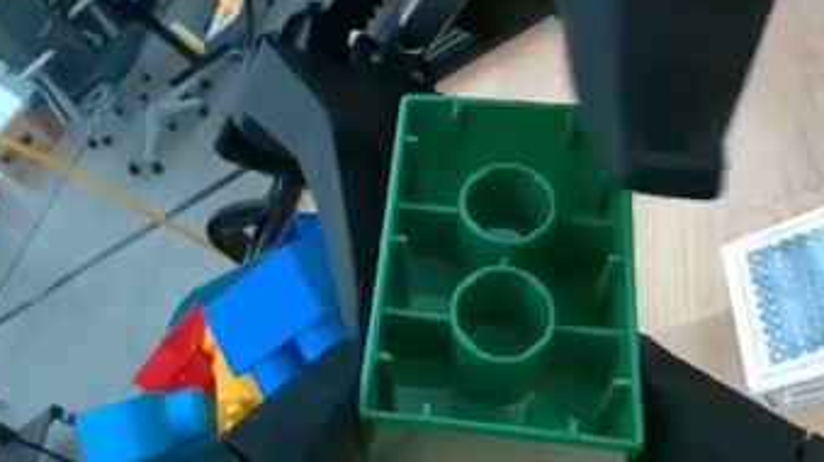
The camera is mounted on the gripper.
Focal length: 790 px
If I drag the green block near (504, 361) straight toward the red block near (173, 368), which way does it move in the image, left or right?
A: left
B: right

A

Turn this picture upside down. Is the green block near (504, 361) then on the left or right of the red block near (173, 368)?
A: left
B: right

A

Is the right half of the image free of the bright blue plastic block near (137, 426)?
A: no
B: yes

B

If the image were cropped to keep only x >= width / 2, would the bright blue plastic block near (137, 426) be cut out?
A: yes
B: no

A

